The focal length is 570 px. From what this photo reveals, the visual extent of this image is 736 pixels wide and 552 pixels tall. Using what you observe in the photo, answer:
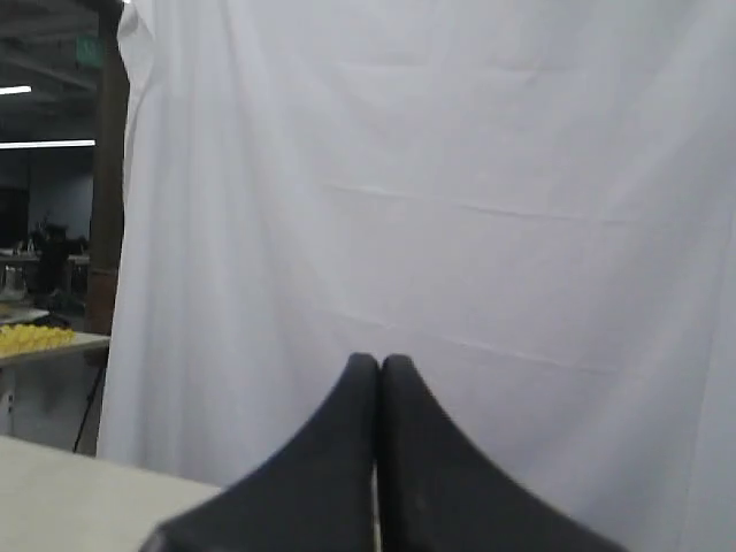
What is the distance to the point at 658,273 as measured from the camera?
0.946 metres

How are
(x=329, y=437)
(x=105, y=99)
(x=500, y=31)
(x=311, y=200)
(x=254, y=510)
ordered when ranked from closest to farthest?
(x=254, y=510) → (x=329, y=437) → (x=500, y=31) → (x=311, y=200) → (x=105, y=99)

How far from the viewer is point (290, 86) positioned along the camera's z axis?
118.1cm

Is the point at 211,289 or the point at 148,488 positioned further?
the point at 211,289

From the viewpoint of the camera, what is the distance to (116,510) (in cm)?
72.7

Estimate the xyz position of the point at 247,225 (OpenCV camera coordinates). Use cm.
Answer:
(-25.5, -5.7, 121.1)

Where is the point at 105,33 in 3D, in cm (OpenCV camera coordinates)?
(-216.7, -181.2, 473.7)

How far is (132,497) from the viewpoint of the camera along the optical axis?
765 millimetres

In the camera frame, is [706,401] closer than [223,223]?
Yes

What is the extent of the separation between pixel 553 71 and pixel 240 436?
95.3 centimetres

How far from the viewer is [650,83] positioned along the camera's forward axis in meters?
0.954

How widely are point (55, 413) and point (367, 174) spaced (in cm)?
296.8

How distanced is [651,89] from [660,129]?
7.0 cm

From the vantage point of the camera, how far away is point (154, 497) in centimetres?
76.8

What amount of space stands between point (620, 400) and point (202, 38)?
3.621 feet

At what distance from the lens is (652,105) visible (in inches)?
37.55

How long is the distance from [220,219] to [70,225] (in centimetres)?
481.3

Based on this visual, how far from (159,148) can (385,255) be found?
1.839 feet

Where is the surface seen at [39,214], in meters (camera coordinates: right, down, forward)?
(-3.123, -0.365, 5.459)

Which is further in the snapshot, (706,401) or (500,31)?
(500,31)

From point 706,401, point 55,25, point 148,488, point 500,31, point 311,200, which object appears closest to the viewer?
point 148,488

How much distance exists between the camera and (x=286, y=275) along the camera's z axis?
1.182 m

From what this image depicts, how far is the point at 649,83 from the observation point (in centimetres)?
95.5
